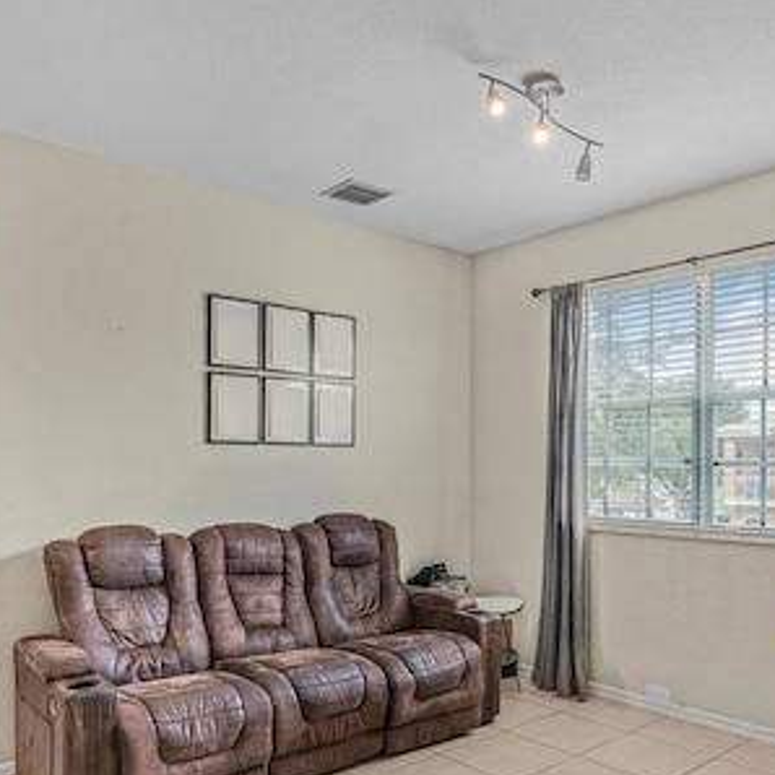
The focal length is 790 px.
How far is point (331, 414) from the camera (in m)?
4.770
